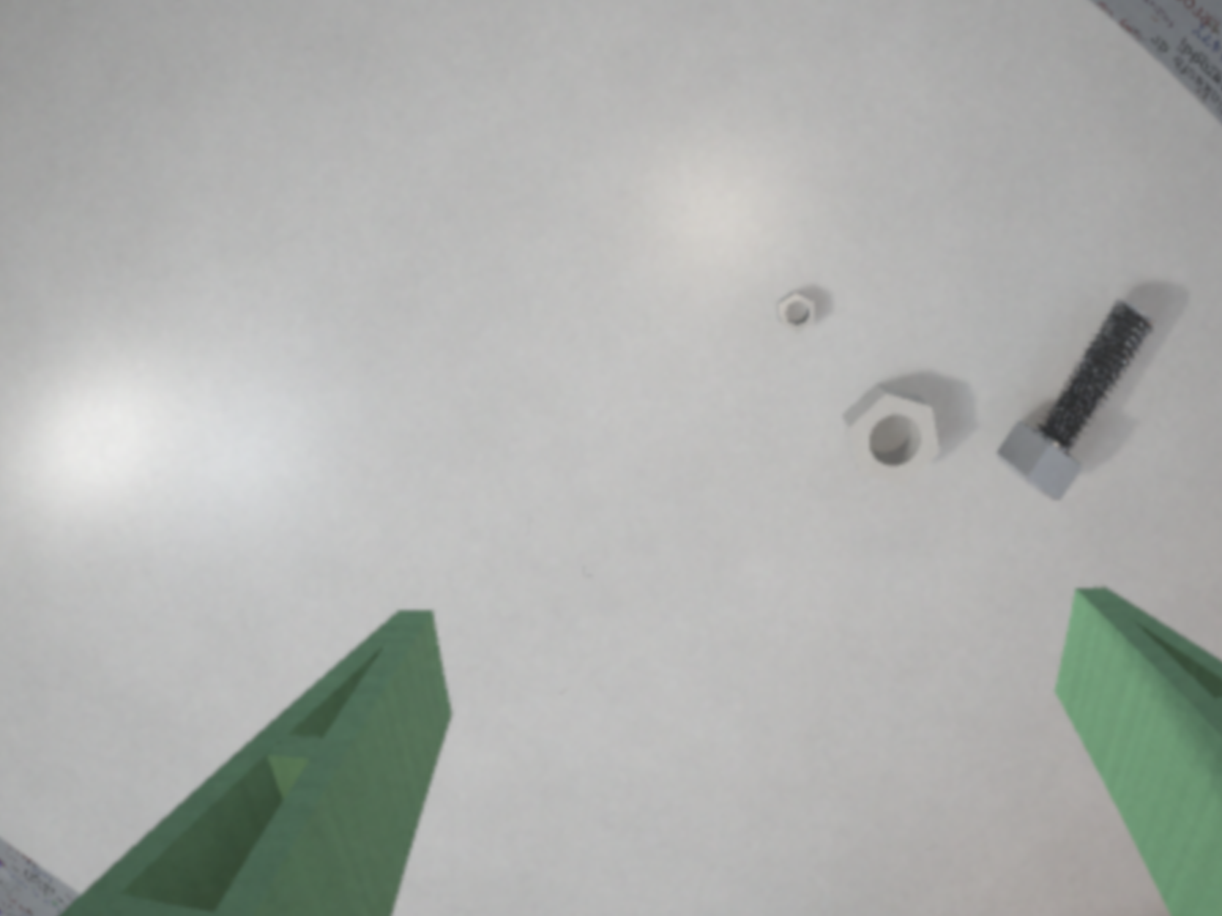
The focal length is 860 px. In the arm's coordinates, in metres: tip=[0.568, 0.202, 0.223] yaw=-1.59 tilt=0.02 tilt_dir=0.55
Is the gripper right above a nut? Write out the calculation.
Nut: pixel (807, 315)
Spot straight below the gripper: (709, 322)
Error right in the image ≈ 0.036 m
Error up in the image ≈ 0.003 m
Image right, in the arm's axes = (cos(yaw), sin(yaw)) = (cos(-1.59), sin(-1.59)) = (-0.019, -1.000)
Image up, in the arm's axes = (-sin(yaw), cos(yaw)) = (1.000, -0.019)
Move = error right · image right + error up · image up = 0.036 · (-0.019, -1.000) + 0.003 · (1.000, -0.019) = (0.002, -0.036) m
Target = tip + move = (0.568, 0.202) + (0.002, -0.036) = (0.570, 0.166) m
Distance to move = √(0.002² + (-0.036)²) = 0.036 m
Lined up (within 0.02 m)? 0.036 ≥ 0.02, so no
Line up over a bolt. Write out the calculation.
Bolt: pixel (1083, 395)
Spot straight below the gripper: (709, 322)
Error right in the image ≈ 0.141 m
Error up in the image ≈ -0.023 m
Image right, in the arm's axes = (cos(yaw), sin(yaw)) = (cos(-1.59), sin(-1.59)) = (-0.019, -1.000)
Image up, in the arm's axes = (-sin(yaw), cos(yaw)) = (1.000, -0.019)
Move = error right · image right + error up · image up = 0.141 · (-0.019, -1.000) + (-0.023) · (1.000, -0.019) = (-0.026, -0.141) m
Target = tip + move = (0.568, 0.202) + (-0.026, -0.141) = (0.542, 0.061) m
Distance to move = √((-0.026)² + (-0.141)²) = 0.143 m
Lined up already (within 0.02 m)? 0.143 ≥ 0.02, so no
